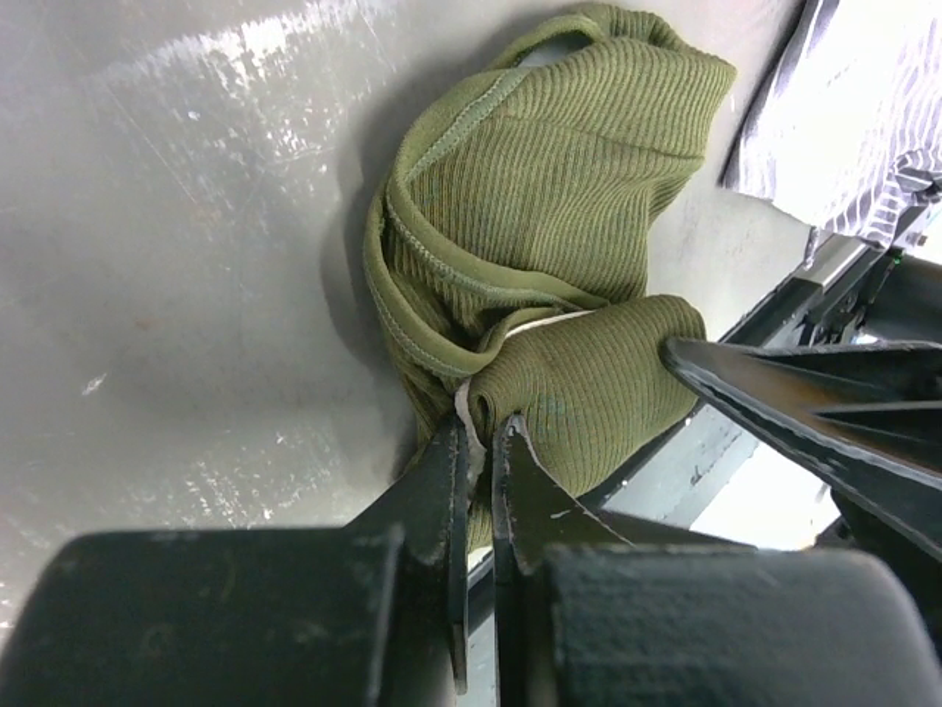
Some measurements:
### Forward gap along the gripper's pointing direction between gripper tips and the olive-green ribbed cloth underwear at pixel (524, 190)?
around 3.1 cm

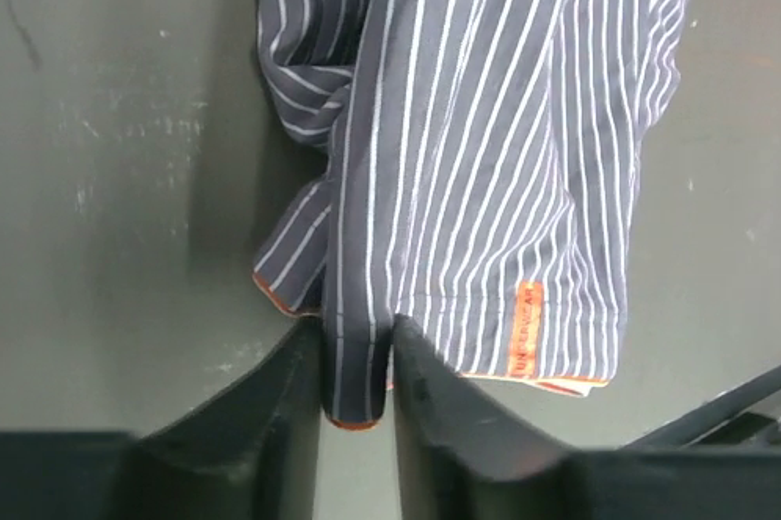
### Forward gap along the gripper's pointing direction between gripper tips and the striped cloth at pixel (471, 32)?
around 5.4 cm

